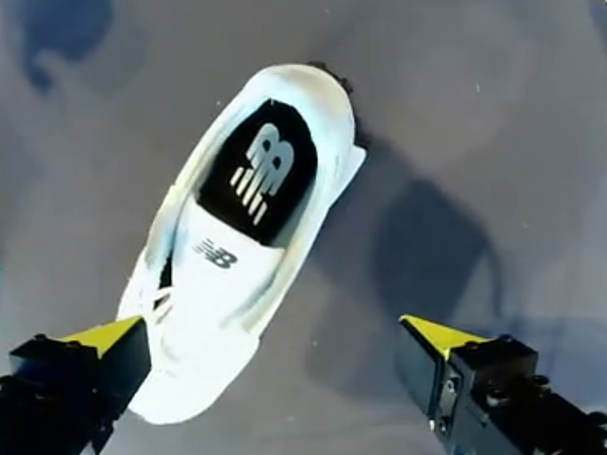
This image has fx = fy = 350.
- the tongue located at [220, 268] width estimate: 4.7cm.
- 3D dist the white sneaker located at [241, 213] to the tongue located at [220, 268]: 5.8cm.
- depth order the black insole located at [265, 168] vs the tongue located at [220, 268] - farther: The black insole.
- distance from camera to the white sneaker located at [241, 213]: 22.0cm.
